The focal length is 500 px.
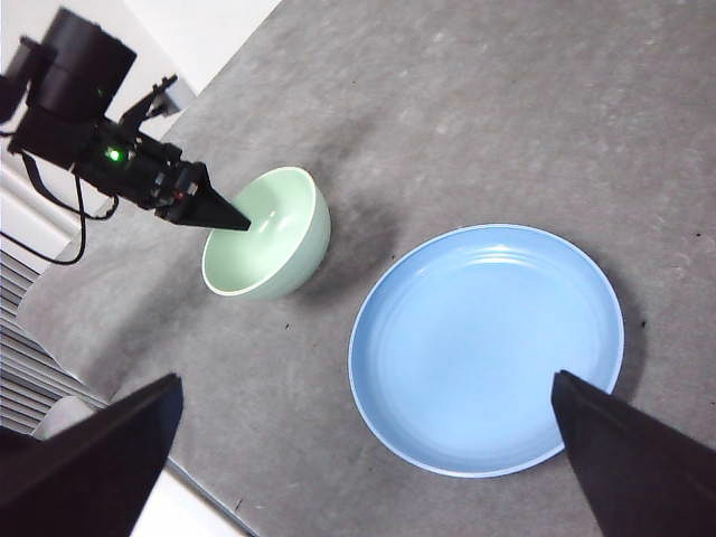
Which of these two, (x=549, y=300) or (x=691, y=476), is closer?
(x=691, y=476)

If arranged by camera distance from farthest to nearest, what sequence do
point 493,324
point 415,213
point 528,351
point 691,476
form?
point 415,213
point 493,324
point 528,351
point 691,476

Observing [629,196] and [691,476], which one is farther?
[629,196]

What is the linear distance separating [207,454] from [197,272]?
0.738 feet

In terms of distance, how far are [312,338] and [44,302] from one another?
0.458 meters

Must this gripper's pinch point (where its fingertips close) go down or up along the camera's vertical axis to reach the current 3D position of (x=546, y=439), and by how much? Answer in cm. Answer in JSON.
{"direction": "down", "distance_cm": 7.9}

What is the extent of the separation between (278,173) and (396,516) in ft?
1.082

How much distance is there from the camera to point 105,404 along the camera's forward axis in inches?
21.00

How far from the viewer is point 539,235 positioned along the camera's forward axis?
0.387m

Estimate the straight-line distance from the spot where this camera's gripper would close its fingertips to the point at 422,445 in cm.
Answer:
25.0

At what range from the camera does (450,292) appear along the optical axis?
416 millimetres

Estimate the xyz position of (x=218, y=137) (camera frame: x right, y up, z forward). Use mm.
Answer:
(-220, 194, 752)

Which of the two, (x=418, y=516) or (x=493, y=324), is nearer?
(x=418, y=516)

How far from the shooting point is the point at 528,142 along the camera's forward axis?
481mm

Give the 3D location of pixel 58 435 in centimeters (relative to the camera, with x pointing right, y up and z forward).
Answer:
(-5.6, -3.1, 9.2)

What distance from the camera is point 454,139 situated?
1.731 feet

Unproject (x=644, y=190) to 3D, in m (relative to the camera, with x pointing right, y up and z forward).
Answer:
(0.219, 0.060, 0.400)

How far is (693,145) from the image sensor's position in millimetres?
403

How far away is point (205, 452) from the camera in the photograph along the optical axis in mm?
441

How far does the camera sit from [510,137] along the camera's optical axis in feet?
1.625

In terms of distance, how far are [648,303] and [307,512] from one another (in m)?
0.285

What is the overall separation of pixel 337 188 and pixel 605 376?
34.5cm

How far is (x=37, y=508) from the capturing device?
0.076 meters

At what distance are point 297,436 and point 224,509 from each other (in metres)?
0.082

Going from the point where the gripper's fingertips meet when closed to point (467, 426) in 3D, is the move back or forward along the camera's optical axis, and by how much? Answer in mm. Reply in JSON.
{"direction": "forward", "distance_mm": 229}

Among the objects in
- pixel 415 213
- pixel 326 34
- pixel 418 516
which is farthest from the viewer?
pixel 326 34

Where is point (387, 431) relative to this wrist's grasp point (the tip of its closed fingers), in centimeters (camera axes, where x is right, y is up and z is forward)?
(1.4, -8.7, 23.6)
